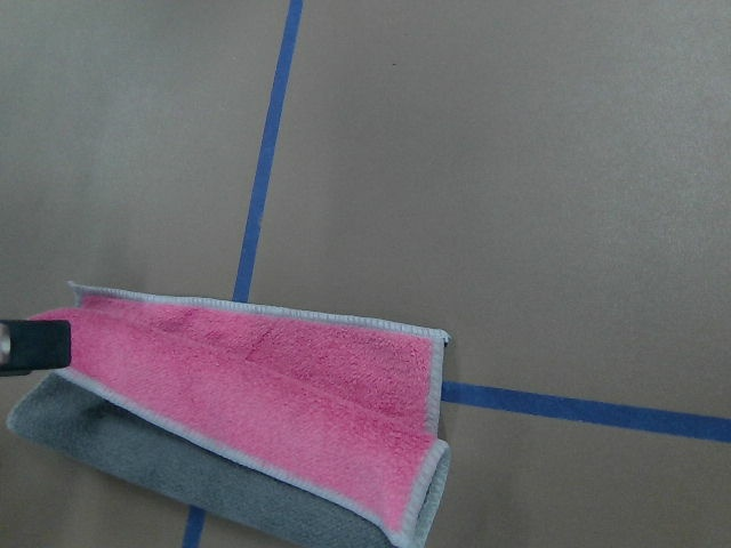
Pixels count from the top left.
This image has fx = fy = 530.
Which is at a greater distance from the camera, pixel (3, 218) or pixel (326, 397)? Pixel (3, 218)
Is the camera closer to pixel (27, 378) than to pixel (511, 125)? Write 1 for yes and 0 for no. 0
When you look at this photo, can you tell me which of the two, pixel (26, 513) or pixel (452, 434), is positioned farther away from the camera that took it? Pixel (26, 513)
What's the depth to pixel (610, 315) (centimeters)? About 24.7 cm
